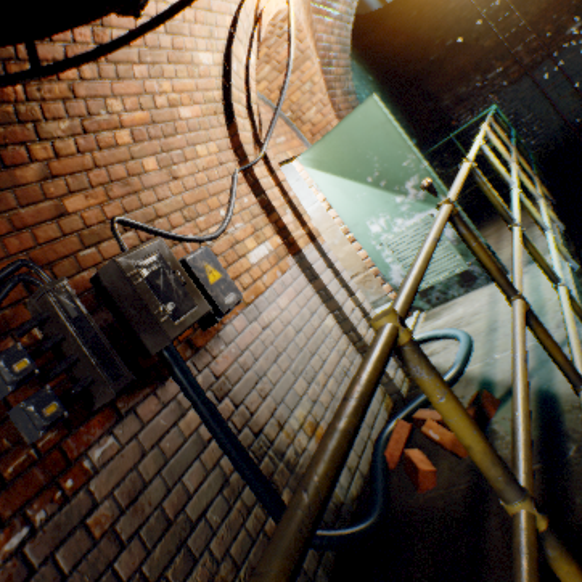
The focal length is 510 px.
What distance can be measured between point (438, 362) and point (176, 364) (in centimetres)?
254

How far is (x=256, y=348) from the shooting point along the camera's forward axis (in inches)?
125

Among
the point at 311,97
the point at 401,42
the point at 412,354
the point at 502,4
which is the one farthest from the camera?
the point at 401,42

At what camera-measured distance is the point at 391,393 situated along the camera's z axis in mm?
4178

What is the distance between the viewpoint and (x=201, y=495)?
2.36 meters

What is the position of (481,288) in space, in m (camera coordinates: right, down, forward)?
(1.79, -0.06, 5.30)

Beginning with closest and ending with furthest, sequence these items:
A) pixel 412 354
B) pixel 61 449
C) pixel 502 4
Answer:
pixel 412 354, pixel 61 449, pixel 502 4

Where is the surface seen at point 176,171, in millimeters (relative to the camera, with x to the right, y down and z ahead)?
(-745, -777, 3182)

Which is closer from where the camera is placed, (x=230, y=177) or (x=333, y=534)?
(x=333, y=534)

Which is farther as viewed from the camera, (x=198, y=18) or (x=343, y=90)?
(x=343, y=90)

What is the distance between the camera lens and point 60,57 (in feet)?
7.69

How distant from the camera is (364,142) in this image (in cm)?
518

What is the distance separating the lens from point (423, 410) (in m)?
3.56

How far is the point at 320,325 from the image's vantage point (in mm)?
3902

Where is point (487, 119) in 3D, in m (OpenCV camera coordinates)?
(2.27, -2.05, 6.30)

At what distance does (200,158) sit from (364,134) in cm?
223

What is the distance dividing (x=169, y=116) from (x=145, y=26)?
126cm

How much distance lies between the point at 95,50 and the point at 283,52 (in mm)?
3727

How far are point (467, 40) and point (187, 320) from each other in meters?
10.4

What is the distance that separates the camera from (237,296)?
115 inches

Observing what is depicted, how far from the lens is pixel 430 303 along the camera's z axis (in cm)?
566

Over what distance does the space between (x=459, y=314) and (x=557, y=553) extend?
3878 millimetres

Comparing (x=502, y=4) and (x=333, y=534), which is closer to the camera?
(x=333, y=534)
